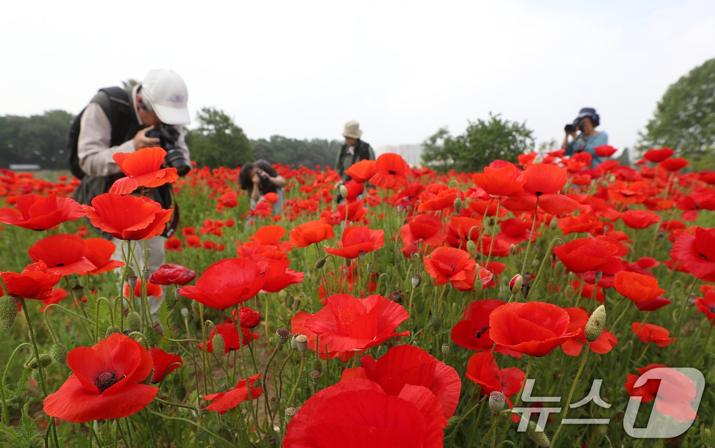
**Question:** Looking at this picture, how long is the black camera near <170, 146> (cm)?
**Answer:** 29 cm

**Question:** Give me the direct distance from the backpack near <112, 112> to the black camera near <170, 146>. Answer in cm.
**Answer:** 40 cm

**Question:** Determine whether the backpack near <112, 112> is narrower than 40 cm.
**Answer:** yes

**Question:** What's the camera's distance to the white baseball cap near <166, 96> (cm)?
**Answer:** 218 cm

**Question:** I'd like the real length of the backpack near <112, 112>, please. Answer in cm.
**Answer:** 53 cm

